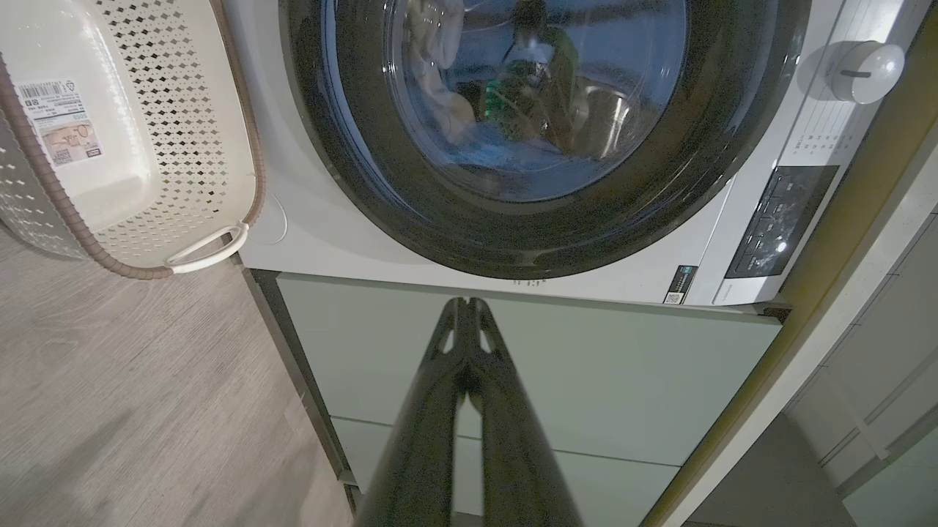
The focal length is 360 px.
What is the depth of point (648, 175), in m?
0.381
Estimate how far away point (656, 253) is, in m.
0.450
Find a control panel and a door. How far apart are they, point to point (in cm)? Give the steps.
Control panel: at (780, 220), depth ≈ 40.9 cm
Door: at (513, 241), depth ≈ 43.8 cm
Offset in the image plane ≈ 31.4 cm
Depth offset = 43.8 - 40.9 = 2.9 cm
Straight-line distance = sqrt(offset in the image plane^2 + depth offset^2) = sqrt(31.4^2 + 2.9^2) = 31.5 cm
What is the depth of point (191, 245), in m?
0.381
